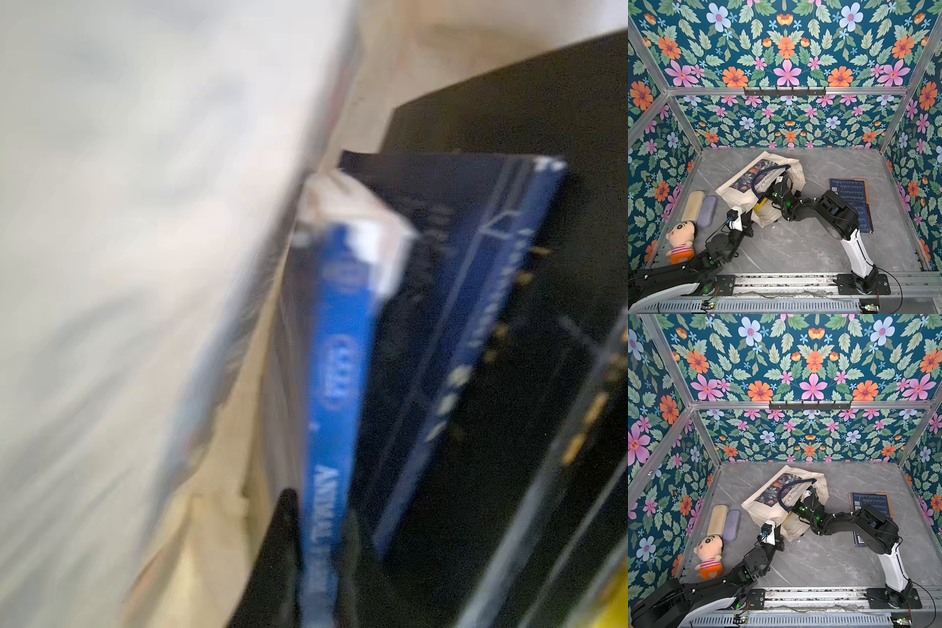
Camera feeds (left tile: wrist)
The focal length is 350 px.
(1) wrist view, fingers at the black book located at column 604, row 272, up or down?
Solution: up
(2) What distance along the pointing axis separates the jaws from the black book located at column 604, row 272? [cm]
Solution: around 1 cm
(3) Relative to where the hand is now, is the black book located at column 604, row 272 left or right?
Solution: right
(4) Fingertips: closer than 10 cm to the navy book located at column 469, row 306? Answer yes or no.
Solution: yes
